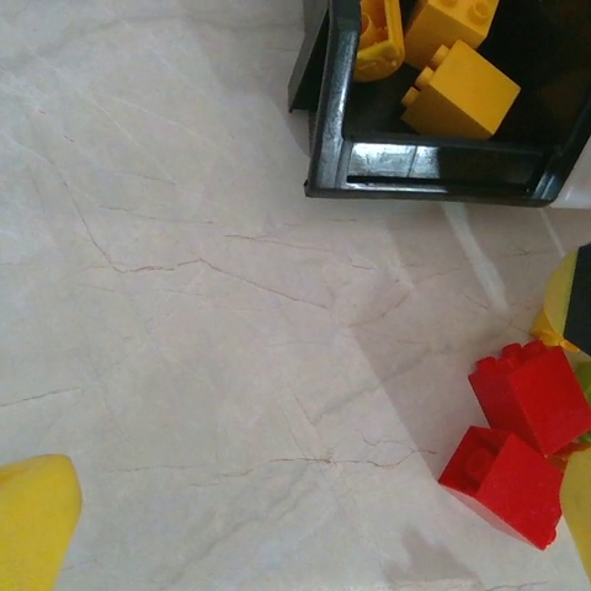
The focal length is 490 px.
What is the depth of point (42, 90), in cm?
20.6
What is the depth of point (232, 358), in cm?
20.7
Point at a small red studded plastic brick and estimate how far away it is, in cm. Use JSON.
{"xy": [528, 393], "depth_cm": 20.5}
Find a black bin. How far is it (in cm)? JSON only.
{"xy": [562, 48], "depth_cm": 20.6}
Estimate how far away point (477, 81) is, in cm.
22.2
